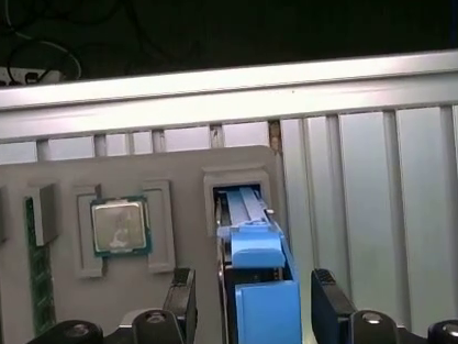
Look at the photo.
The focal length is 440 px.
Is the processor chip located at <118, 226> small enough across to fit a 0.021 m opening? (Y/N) N.
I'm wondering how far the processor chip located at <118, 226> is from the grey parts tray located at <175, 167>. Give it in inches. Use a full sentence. In the real scene, the grey parts tray located at <175, 167> and the processor chip located at <118, 226> are separated by 2.1 in, point to point.
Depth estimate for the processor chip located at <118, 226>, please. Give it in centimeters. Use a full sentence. The camera sees the processor chip located at <118, 226> at a depth of 27.7 cm.
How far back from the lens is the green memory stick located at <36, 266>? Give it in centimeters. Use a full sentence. The green memory stick located at <36, 266> is at a depth of 26.8 cm.
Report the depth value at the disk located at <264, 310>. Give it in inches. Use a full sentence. From the viewpoint of this photo, the disk located at <264, 310> is 5.5 in away.
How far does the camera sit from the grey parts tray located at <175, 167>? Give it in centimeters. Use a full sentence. In this image, the depth of the grey parts tray located at <175, 167> is roughly 28.9 cm.
